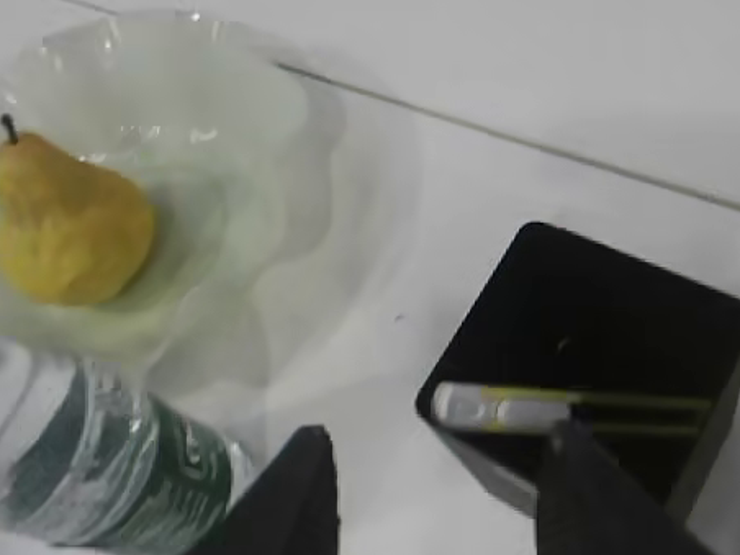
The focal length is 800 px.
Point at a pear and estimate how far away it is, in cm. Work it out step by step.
Location: (67, 220)
Edges: (21, 290), (88, 162)
Span in the image = sqrt((88 - 21)**2 + (290 - 162)**2) = 144 px
Physical span ~ 6.8 cm
Distance from the camera = focal length * physical span / span in the image = 800 * 6.8 / 144 = 37.8 cm
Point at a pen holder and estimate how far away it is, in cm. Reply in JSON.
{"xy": [600, 326], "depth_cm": 24.2}
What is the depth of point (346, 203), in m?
0.415
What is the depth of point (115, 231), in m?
0.390
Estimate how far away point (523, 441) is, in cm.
24.0
